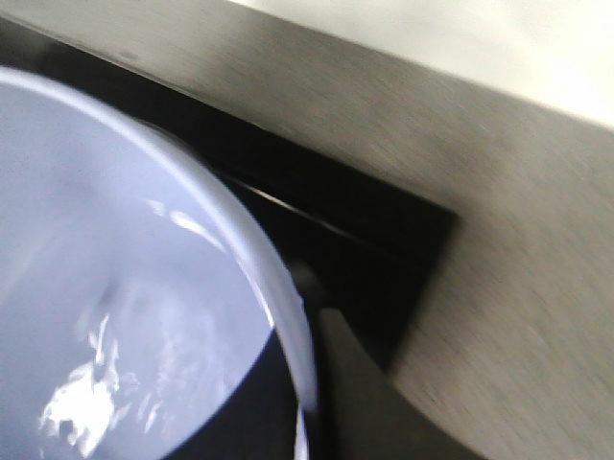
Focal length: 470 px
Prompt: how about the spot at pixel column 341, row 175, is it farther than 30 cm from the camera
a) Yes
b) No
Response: a)

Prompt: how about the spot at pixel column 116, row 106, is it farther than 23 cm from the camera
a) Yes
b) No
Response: a)

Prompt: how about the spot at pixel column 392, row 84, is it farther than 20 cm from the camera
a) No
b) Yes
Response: b)

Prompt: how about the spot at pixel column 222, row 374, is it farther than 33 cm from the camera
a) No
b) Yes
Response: a)

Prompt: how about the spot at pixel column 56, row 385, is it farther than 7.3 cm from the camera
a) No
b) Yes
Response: b)

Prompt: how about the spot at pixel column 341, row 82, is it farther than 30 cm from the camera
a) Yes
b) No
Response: a)

